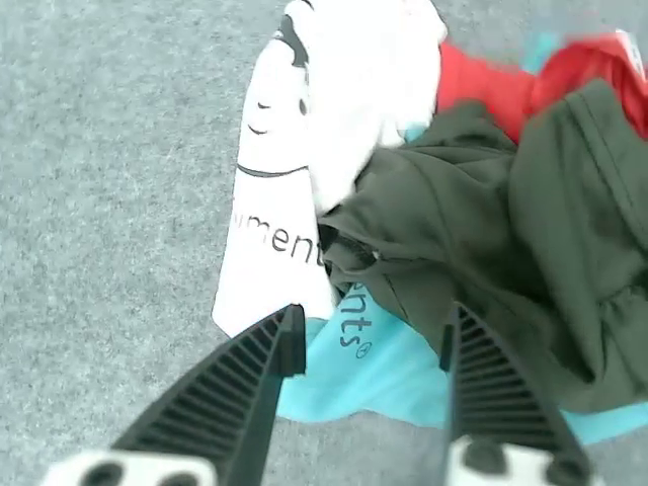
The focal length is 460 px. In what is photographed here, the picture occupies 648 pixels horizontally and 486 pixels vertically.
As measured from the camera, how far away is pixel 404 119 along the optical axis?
30.3 cm

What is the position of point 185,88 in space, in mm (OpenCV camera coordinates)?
(-100, -114, 335)

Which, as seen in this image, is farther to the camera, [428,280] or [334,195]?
[334,195]

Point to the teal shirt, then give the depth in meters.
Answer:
(380, 370), 0.256 meters

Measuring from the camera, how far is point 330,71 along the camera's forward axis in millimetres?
292

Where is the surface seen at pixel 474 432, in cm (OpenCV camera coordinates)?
(2.7, 3.4, 8.3)

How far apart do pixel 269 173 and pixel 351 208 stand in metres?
0.05

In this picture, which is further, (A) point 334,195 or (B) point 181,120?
(B) point 181,120

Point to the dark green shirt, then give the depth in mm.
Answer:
(527, 224), 213 mm

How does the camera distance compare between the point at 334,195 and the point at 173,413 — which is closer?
the point at 173,413

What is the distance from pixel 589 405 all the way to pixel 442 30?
26.3 centimetres

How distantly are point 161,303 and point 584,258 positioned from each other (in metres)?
0.25

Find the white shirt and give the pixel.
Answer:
[334,112]

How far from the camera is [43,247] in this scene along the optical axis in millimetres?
324

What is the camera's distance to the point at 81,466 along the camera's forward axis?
0.07 m

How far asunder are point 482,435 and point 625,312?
6.57 inches

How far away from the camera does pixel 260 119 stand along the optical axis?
10.51 inches

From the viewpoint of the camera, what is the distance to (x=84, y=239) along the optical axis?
32.4 centimetres

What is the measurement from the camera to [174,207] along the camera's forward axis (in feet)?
1.07

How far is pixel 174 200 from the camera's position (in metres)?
0.33
